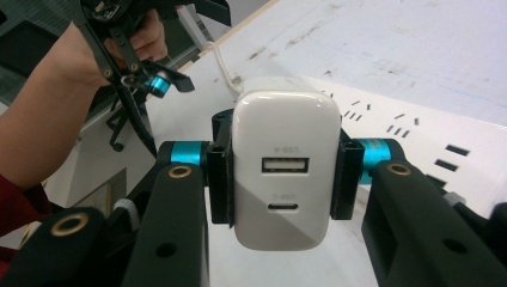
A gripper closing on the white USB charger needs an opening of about three centimetres.
